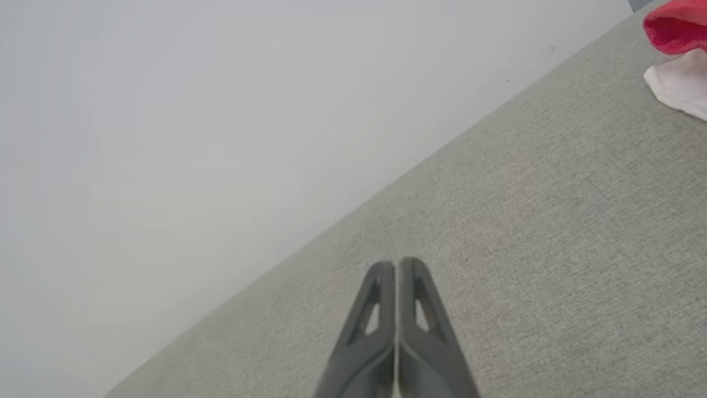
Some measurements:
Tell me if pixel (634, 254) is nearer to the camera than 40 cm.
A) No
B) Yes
B)
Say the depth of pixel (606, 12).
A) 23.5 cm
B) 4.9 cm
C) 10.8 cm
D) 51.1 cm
D)
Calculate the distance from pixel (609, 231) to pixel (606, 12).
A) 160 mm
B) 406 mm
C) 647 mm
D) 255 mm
B)
